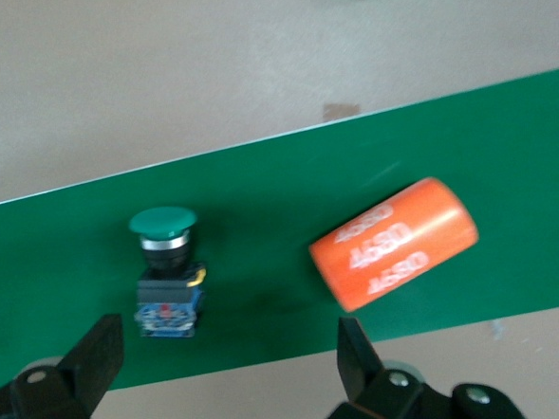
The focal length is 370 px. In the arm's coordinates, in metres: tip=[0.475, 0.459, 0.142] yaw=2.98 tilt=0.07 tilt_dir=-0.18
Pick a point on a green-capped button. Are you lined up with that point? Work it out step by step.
Green-capped button: pixel (158, 224)
Spot straight below the gripper: (248, 270)
Gap right in the image ≈ -0.052 m
Gap up in the image ≈ 0.034 m
Image right, in the arm's axes = (cos(yaw), sin(yaw)) = (cos(2.98), sin(2.98)) = (-0.987, 0.161)
Image up, in the arm's axes = (-sin(yaw), cos(yaw)) = (-0.161, -0.987)
Move = gap right × image right + gap up × image up = -0.052 × (-0.987, 0.161) + 0.034 × (-0.161, -0.987) = (0.046, -0.042) m
New position = tip + move = (0.475, 0.459) + (0.046, -0.042) = (0.521, 0.417) m
Distance to move = √(0.046² + (-0.042)²) = 0.062 m
Lined up (within 0.02 m)? 0.062 ≥ 0.02, so no
